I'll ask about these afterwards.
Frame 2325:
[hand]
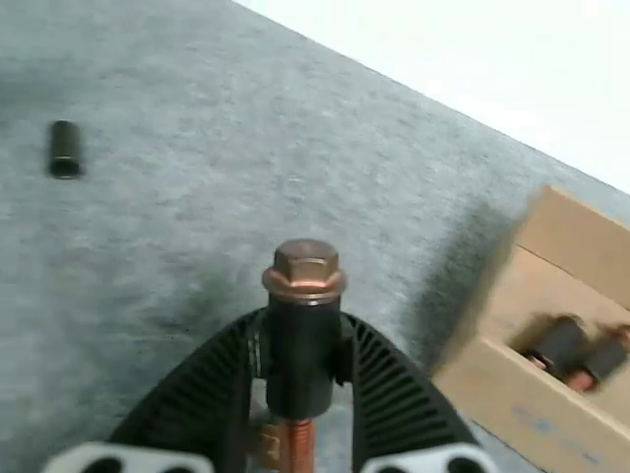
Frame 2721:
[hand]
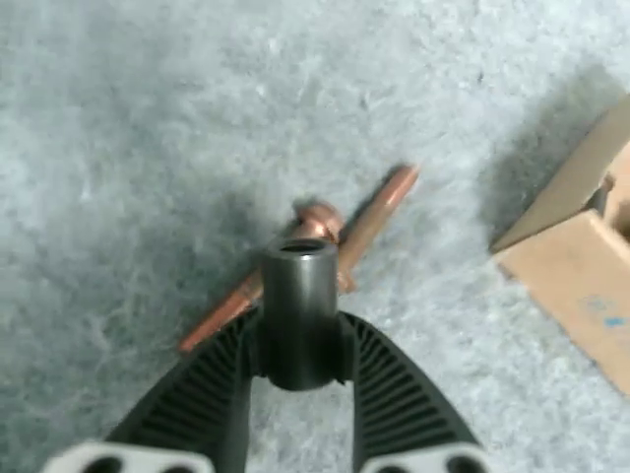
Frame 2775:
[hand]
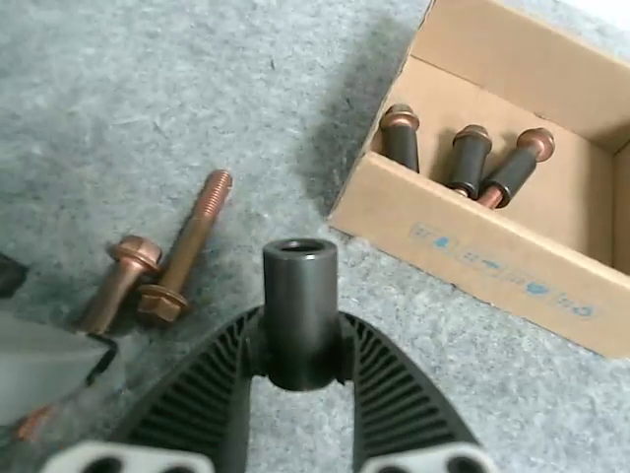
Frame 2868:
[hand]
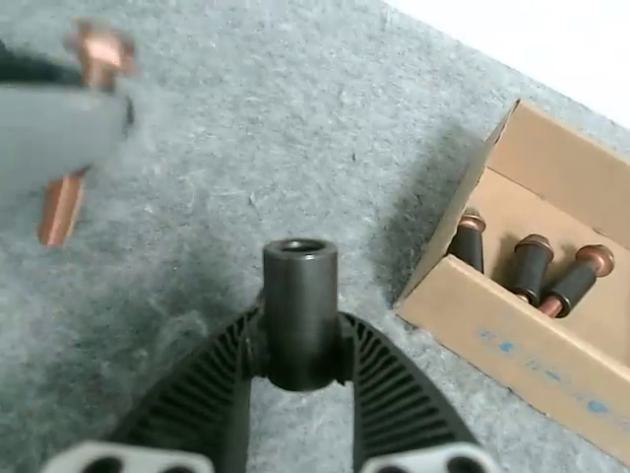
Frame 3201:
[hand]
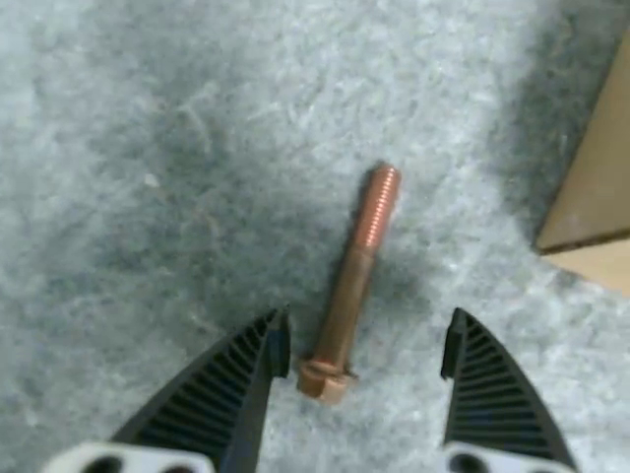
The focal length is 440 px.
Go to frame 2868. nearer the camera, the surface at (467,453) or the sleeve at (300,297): The surface at (467,453)
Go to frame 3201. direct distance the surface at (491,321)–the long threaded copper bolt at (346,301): 5 cm
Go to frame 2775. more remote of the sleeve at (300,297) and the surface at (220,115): The surface at (220,115)
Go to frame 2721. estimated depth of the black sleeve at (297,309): 11 cm
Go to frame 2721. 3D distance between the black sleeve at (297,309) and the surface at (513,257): 12 cm
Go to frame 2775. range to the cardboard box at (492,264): 18 cm
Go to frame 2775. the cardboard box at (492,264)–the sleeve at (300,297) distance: 10 cm
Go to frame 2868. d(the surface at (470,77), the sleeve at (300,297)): 32 cm
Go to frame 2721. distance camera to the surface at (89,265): 15 cm
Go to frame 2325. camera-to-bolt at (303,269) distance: 11 cm
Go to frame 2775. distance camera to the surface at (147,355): 16 cm
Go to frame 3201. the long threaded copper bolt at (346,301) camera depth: 13 cm
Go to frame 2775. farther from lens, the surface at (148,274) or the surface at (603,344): The surface at (603,344)
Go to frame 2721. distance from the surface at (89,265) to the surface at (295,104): 10 cm
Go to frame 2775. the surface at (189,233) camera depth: 18 cm
